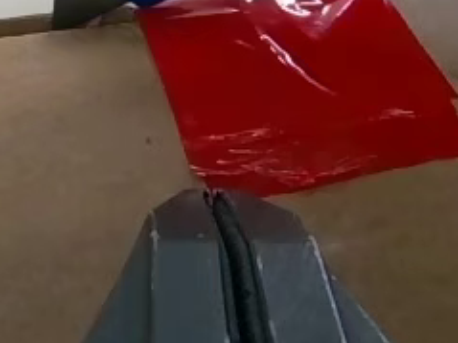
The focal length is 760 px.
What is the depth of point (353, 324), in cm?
6.6
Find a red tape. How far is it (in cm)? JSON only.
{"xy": [301, 85], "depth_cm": 12.8}
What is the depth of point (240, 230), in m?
0.082
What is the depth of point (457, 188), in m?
0.115
